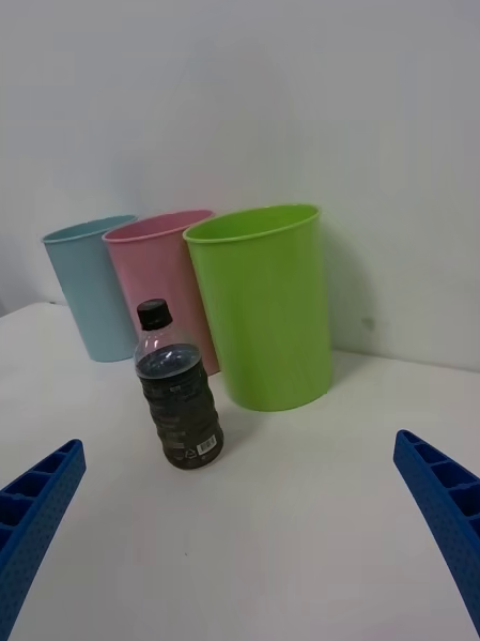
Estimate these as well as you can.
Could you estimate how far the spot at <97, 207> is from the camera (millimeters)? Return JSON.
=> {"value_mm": 821}
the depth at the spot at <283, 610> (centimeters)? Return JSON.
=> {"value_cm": 29.9}
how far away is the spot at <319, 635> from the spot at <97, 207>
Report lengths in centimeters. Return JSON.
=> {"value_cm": 77.0}
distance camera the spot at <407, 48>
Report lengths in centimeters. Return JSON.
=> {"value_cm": 42.2}
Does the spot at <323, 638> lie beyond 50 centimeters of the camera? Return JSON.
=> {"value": false}
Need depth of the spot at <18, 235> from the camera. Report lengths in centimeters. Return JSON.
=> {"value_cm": 106.4}
